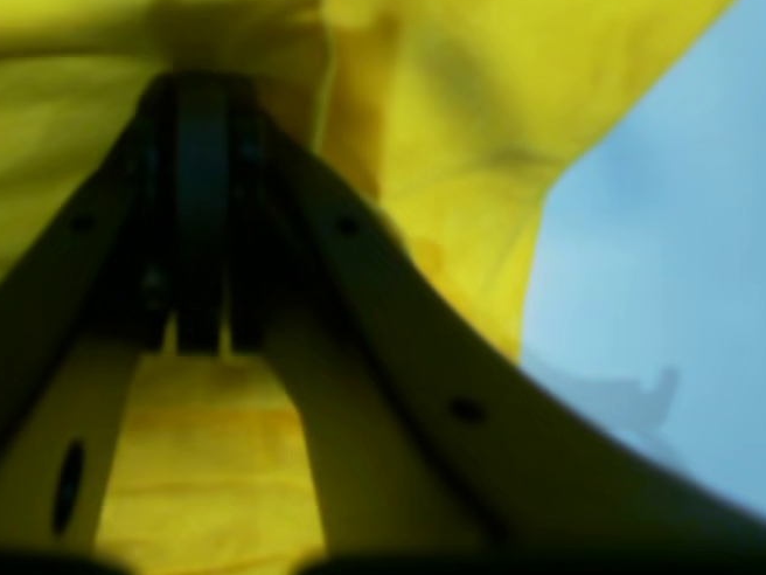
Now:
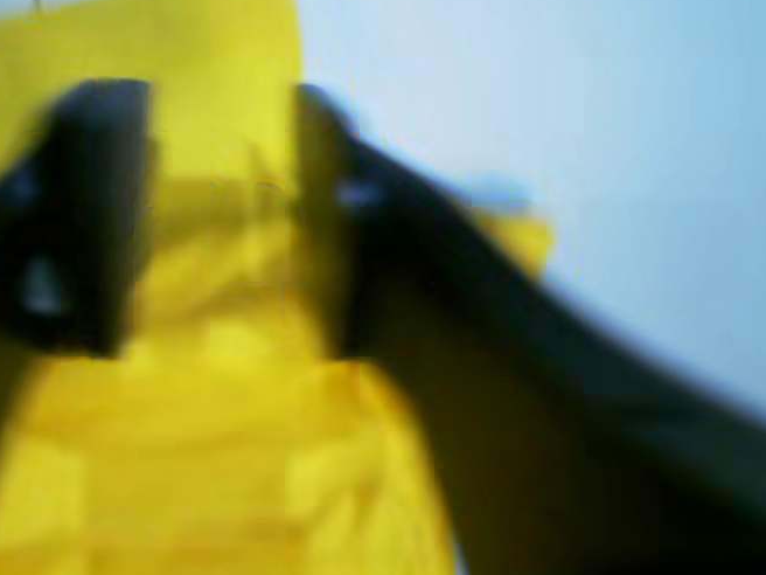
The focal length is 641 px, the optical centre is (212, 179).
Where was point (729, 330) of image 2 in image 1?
out of view
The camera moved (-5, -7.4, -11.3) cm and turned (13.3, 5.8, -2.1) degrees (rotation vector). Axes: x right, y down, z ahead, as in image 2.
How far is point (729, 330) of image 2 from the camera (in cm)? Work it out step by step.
Same point in image 1: out of view, so can't triangulate
Depth by eye ≈ 22.4 cm
